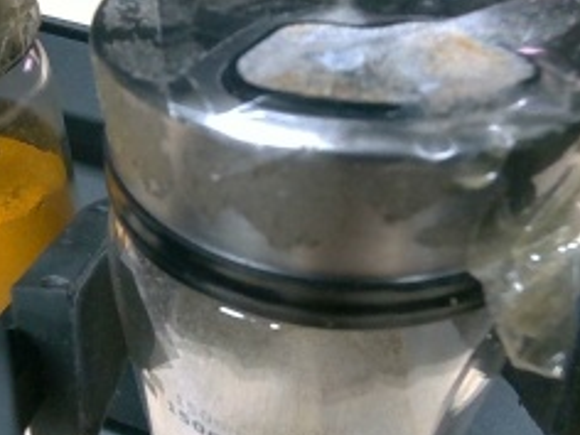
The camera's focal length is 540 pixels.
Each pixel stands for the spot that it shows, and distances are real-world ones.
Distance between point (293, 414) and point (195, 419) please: 0.015 m or so.
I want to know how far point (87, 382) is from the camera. 0.073 m or so.
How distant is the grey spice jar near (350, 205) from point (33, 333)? I'd say 0.047 m.
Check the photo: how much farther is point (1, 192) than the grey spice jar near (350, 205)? Around 0.089 m deeper.
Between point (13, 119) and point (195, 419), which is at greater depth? Farther: point (13, 119)
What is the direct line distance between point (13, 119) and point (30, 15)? Somewhere around 0.026 m.
